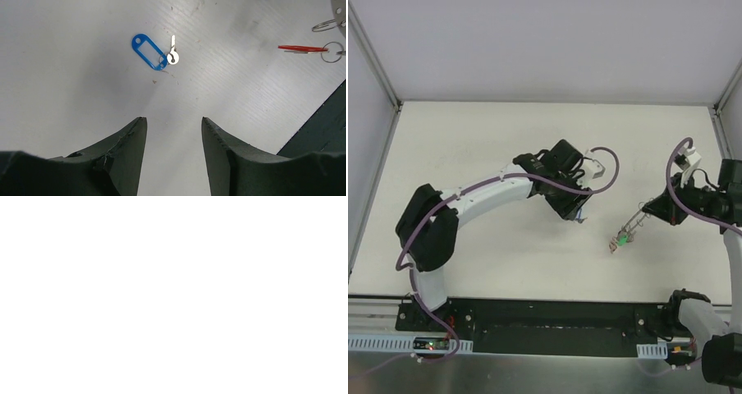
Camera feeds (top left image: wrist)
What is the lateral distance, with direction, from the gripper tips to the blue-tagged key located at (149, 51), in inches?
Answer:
1.2 in left to line up with the blue-tagged key located at (149, 51).
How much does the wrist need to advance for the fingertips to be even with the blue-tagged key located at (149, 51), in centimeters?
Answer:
Something like 9.6 cm.
